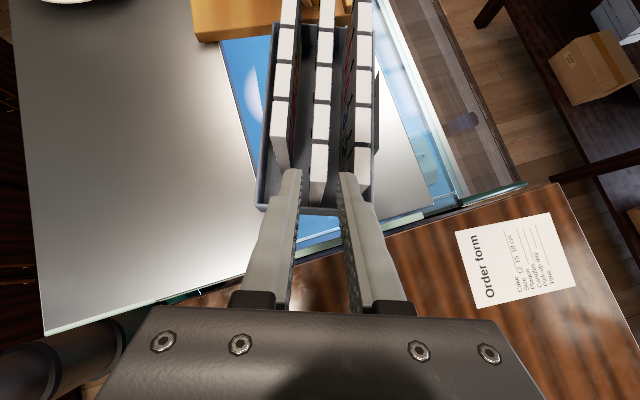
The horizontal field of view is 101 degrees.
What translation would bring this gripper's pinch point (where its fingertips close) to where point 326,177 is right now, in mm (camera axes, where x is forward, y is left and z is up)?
(13, -5, 4)

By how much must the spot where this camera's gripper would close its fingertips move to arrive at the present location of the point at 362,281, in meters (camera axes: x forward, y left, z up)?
(-0.082, -0.014, -0.038)

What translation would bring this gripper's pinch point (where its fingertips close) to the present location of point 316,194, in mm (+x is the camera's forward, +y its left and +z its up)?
(48, 3, -7)

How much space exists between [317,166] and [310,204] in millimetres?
84

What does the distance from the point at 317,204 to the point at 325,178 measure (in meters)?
0.082

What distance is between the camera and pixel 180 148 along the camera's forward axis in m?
0.280

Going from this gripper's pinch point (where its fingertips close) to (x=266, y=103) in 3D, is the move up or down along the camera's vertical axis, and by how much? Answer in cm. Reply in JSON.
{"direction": "up", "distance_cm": 8.4}

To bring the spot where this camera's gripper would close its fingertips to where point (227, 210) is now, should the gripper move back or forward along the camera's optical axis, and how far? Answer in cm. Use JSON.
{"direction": "forward", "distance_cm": 10.2}

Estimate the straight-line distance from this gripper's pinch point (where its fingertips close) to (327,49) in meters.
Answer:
0.108

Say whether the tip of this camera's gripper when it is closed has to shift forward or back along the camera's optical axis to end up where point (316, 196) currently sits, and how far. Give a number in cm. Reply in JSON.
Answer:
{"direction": "forward", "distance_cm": 5.6}

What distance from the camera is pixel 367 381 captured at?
0.161ft

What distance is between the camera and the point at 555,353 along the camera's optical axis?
49.0cm

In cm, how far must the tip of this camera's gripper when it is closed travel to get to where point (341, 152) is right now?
9.8

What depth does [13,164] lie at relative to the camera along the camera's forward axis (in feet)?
3.919

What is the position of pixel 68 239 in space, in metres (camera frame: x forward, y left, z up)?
(0.256, 0.244, -0.038)

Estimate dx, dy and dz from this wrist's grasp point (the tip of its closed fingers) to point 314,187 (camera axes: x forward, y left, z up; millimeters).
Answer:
(26, 4, -2)

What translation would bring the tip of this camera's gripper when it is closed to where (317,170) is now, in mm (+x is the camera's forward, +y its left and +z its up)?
(13, 1, 9)

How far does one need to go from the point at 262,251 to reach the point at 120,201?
0.251 m

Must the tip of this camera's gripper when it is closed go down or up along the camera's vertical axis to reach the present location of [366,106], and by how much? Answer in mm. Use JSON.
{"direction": "up", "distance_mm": 59}

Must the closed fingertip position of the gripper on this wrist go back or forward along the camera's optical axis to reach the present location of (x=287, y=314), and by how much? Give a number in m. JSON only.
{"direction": "back", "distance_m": 0.108}
